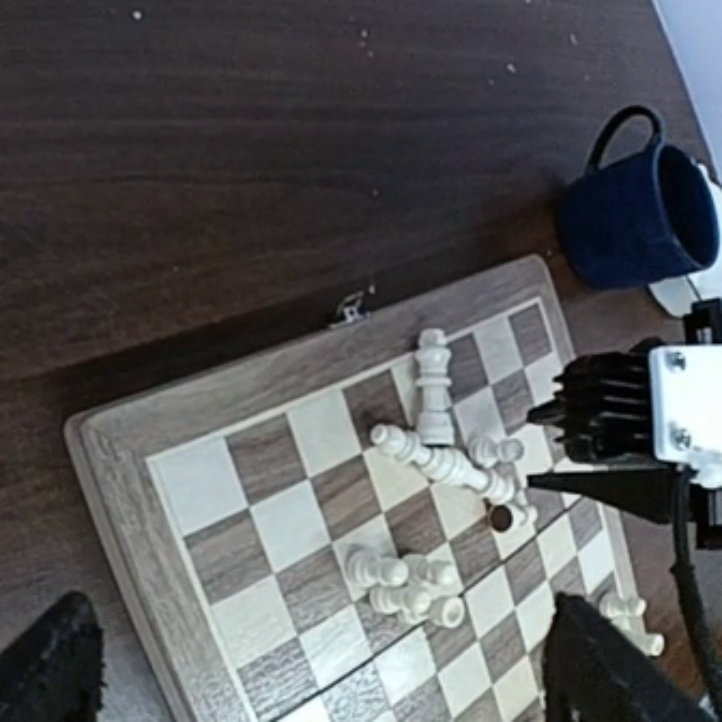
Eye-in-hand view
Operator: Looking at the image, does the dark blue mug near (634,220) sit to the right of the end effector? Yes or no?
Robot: yes
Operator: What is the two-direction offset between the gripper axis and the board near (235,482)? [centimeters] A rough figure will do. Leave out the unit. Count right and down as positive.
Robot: (-4, 10)
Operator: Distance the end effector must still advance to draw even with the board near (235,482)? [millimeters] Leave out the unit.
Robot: 150
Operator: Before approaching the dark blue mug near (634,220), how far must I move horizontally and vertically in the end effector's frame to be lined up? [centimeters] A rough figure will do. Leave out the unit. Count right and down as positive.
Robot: (19, 6)
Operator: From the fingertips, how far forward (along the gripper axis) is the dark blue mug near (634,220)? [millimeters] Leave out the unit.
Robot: 335
